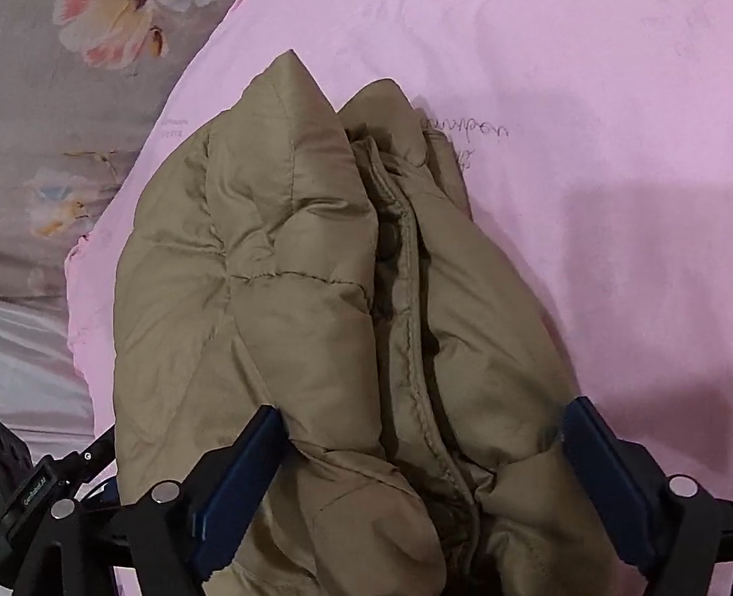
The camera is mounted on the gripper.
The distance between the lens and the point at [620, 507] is 2.5 inches.
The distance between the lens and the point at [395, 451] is 4.5 inches.
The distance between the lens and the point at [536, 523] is 3.7 inches.
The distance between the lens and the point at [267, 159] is 5.3 inches.
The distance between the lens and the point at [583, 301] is 4.5 inches.
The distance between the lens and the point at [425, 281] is 5.0 inches.
